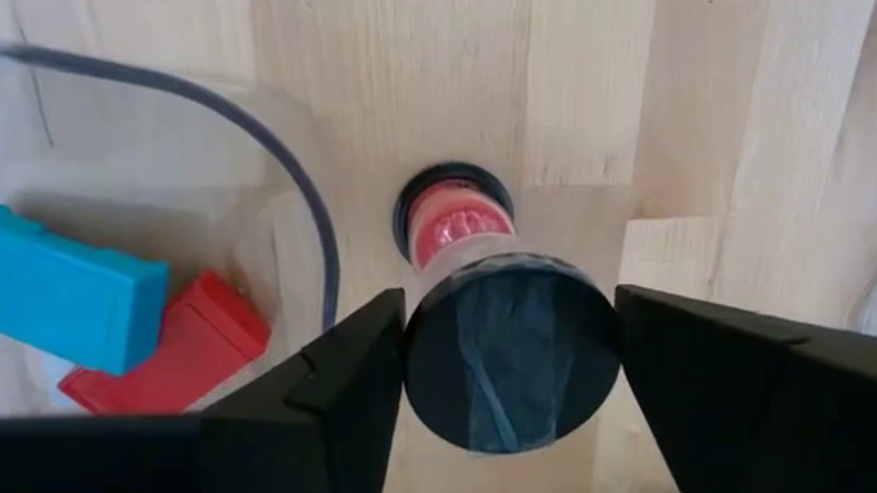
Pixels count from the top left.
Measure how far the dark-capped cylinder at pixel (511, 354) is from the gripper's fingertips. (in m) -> 0.014
